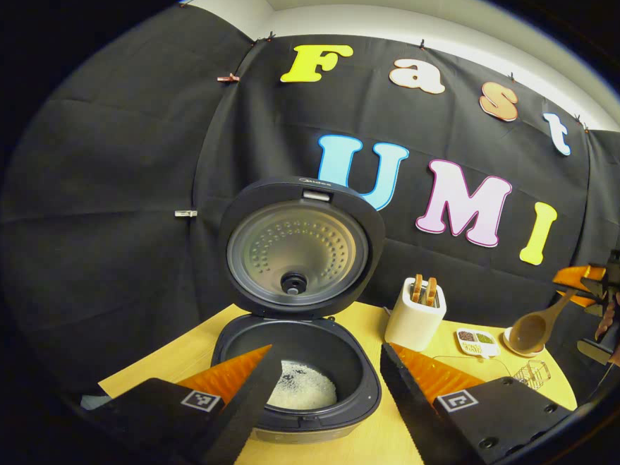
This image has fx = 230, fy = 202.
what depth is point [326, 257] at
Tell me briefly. The image puts point [326, 257] at a depth of 13.1 inches.
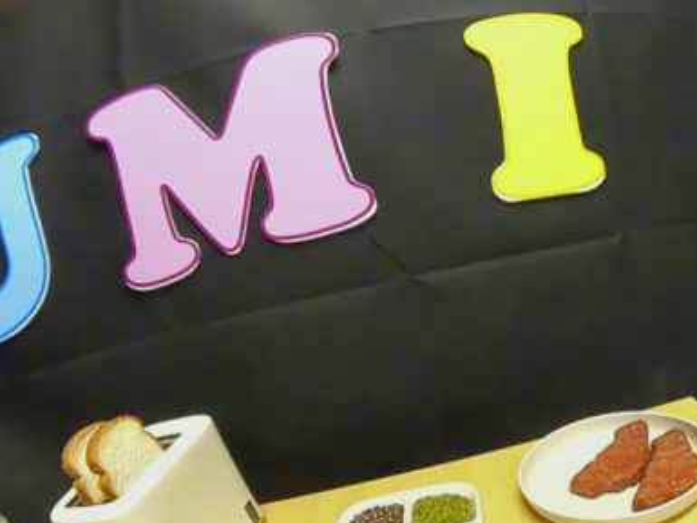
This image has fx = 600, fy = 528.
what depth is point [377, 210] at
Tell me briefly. The image puts point [377, 210] at a depth of 30.3 inches.
